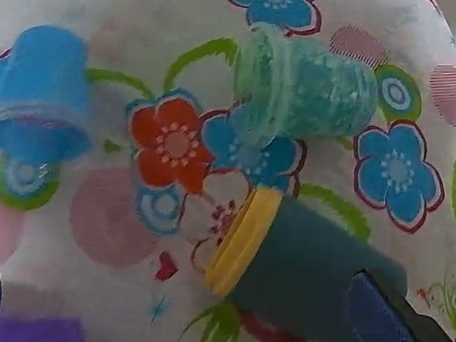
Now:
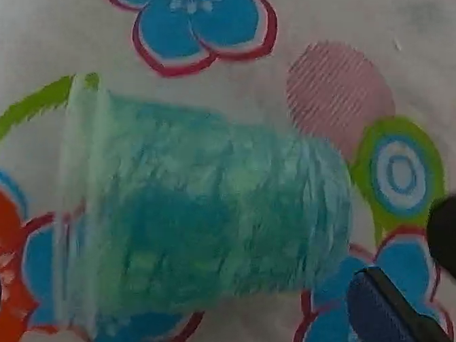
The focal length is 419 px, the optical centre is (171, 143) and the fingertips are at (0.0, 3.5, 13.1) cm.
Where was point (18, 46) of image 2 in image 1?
[179, 23]
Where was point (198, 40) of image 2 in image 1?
[282, 24]
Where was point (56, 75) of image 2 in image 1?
[207, 39]
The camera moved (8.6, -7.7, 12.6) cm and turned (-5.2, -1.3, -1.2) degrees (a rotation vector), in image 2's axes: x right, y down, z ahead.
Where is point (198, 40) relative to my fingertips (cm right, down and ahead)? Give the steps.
In image 1: (282, 24)
Lens distortion: too large to triangulate
Depth by eye: about 18.0 cm
Right of the camera = (x - centre x) * depth / focal length = (198 - 171) * 18.0 / 419 = 1.2 cm
Down from the camera = (y - centre y) * depth / focal length = (40 - 143) * 18.0 / 419 = -4.4 cm
Offset = (right, down, depth) - fingertips = (1.2, -4.4, 18.0) - (0.0, 3.5, 13.1) = (1.2, -7.9, 4.9) cm
Between the fingers? no
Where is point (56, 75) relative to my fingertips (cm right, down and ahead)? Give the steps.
In image 1: (207, 39)
Lens distortion: small
Corrected for the turn = (207, 39) rotated by (5.2, 1.3, 1.2) degrees = (220, -2)
Shift in x = 220 - 56 = 164 px
Pixels from centre = 220 - 171 = 49 px
Depth = (focal length * move right - pixels from centre * move ahead) / shift = (419 * 8.6 - 49 * 12.6) / 164 = (3603.4 - 617.4) / 164 = 2986 / 164 = 18.2 cm
Right of the camera: about -5.2 cm
Down from the camera: about -3.1 cm
Offset = (right, down, depth) - fingertips = (-5.2, -3.1, 18.2) - (0.0, 3.5, 13.1) = (-5.2, -6.6, 5.1) cm
Between the fingers? no
